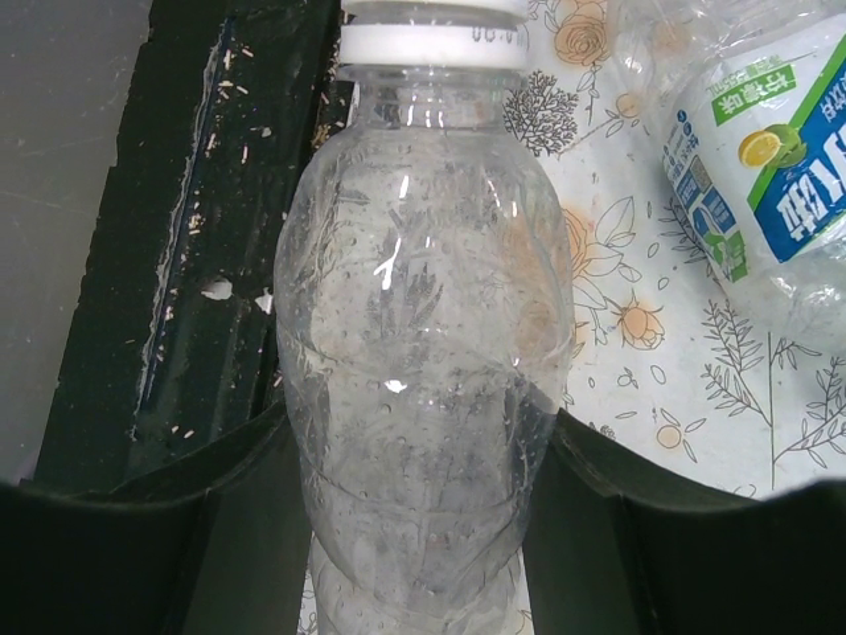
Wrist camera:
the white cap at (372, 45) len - 0.030 m
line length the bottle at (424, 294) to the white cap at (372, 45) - 0.038 m
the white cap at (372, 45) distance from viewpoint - 0.077 m
